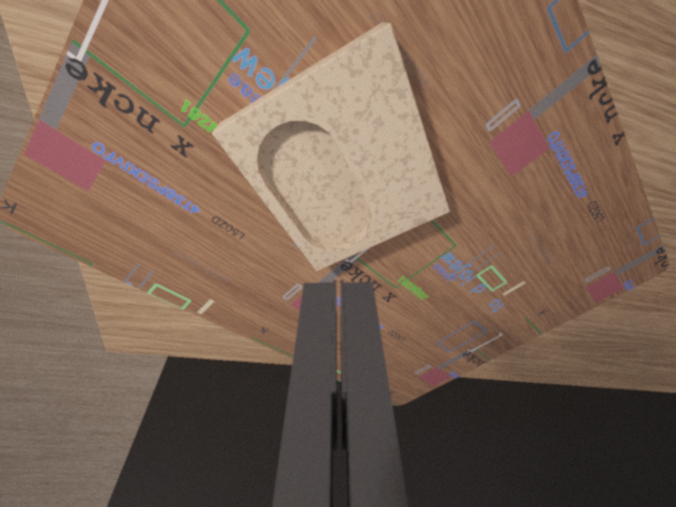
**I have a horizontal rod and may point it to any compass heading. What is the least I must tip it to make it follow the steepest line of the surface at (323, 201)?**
0 deg

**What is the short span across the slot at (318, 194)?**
2.1 inches

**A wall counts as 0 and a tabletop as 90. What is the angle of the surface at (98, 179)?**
90 deg

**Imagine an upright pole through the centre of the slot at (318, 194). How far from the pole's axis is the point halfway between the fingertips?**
1.0 inches

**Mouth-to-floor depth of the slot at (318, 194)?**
0.4 inches

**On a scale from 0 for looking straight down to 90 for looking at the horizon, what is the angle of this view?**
38 deg

